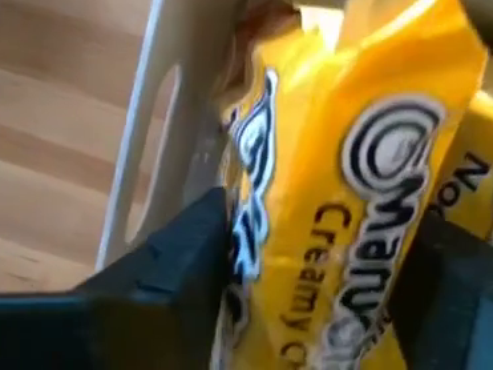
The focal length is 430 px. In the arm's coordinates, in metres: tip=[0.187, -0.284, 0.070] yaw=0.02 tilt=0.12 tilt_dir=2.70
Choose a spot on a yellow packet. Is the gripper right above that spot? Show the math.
Yellow packet: at (360, 225)
Going straight down, the gripper lands at: (303, 205)
Gap right in the picture ≈ 0.009 m
Gap up in the picture ≈ 0.017 m, after correcting for the viewing angle (in raw pixels, the point is below the landing spot)
Picture right, in the arm's axes = (cos(yaw), sin(yaw)) = (cos(0.02), sin(0.02)) = (1.000, 0.020)
Picture up, in the arm's axes = (-sin(yaw), cos(yaw)) = (-0.020, 1.000)
Move = gap right · picture right + gap up · picture up = 0.009 · (1.000, 0.020) + 0.017 · (-0.020, 1.000) = (0.009, 0.017) m
Goal = tip + move = (0.187, -0.284) + (0.009, 0.017) = (0.196, -0.267) m
Length of the move = √(0.009² + 0.017²) = 0.019 m
Lined up (within 0.02 m)? 0.019 < 0.02, so yes
